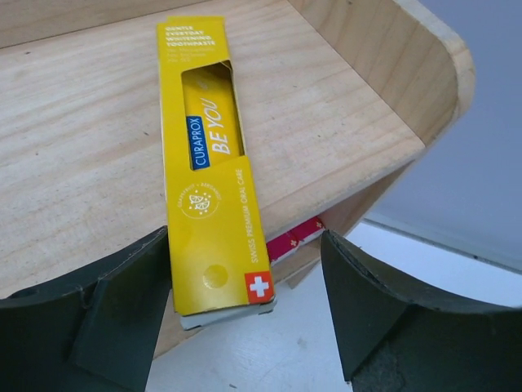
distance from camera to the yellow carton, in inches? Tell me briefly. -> Close to 4.9 inches.
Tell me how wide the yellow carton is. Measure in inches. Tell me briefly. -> Around 1.5 inches, I'd say.
